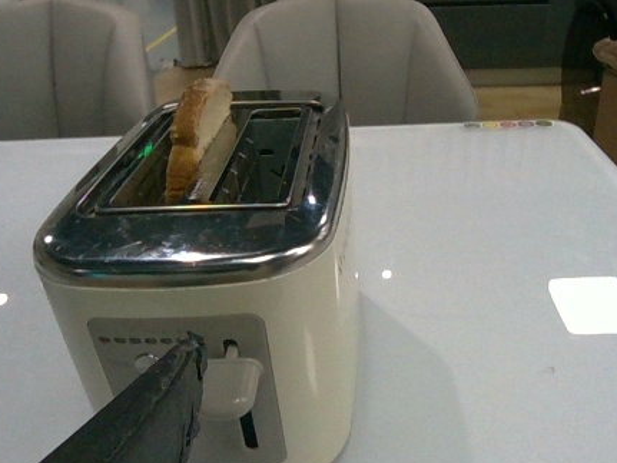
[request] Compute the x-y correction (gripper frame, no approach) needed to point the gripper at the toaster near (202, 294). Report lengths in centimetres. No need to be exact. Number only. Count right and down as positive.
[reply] (-8, 9)
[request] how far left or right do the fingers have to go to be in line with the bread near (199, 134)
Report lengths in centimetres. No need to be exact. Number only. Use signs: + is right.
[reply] -11
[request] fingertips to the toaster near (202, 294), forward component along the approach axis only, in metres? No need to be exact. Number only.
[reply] 0.13
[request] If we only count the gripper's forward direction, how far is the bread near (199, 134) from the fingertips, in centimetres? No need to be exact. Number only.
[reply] 24
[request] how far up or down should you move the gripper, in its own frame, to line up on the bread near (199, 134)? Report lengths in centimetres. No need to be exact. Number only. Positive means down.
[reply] 6
